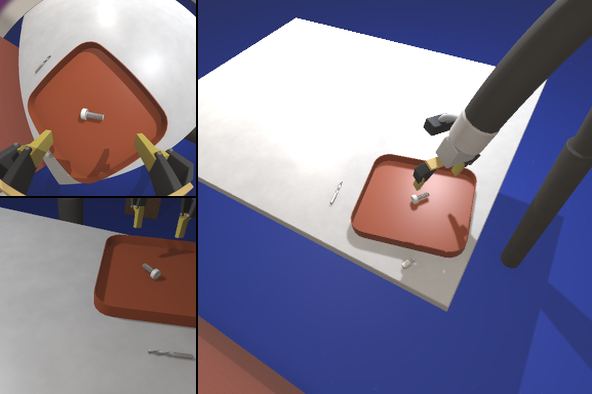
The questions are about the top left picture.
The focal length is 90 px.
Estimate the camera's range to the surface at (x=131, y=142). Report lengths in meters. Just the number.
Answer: 0.176
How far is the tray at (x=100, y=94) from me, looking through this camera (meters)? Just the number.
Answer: 0.199
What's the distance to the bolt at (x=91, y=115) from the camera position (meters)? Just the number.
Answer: 0.181
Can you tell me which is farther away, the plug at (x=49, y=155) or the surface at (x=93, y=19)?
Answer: surface at (x=93, y=19)
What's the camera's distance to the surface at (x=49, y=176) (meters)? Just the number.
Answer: 0.921
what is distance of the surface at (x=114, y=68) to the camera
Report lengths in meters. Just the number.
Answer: 0.200
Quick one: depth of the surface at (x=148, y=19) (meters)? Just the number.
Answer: 0.200
